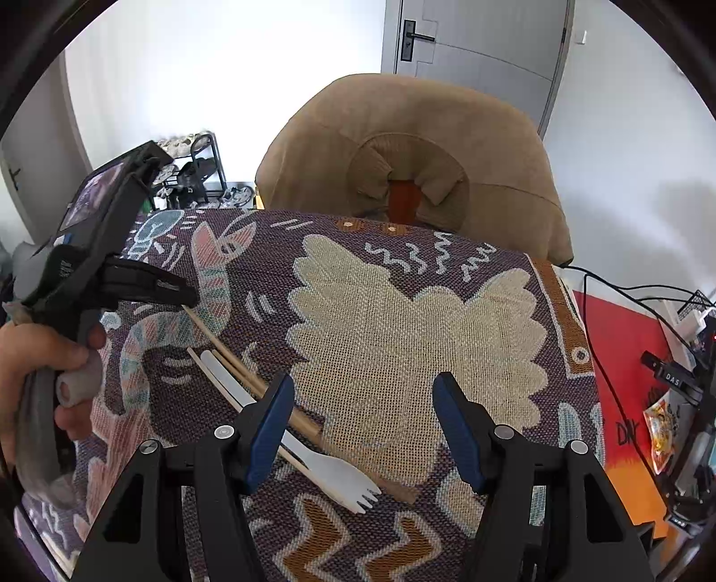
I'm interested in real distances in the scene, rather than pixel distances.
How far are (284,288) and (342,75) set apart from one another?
134.0 centimetres

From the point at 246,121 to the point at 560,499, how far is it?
5.873 ft

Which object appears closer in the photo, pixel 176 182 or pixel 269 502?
pixel 269 502

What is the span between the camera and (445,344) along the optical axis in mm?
225

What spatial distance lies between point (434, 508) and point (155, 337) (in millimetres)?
278

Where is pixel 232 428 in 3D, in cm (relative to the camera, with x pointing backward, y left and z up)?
(-7.5, 4.1, -3.8)

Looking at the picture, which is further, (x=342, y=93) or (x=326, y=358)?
(x=342, y=93)

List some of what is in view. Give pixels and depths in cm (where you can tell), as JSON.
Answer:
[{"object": "brown armchair", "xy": [403, 134], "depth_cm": 38.0}, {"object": "white plastic fork", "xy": [340, 477], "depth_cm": 15.5}, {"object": "red mat", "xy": [627, 358]}]

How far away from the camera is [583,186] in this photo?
736 mm

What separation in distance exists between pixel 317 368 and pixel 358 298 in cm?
7.5

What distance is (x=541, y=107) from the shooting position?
884mm

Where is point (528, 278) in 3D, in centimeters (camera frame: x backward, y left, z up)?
(-27.8, -19.4, 3.4)

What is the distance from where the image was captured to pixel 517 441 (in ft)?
0.220

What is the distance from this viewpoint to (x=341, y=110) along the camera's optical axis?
1.236ft

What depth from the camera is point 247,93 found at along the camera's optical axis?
1078 mm

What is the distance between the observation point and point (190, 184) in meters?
1.298

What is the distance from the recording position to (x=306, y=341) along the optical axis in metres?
0.222

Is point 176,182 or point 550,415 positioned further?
point 176,182
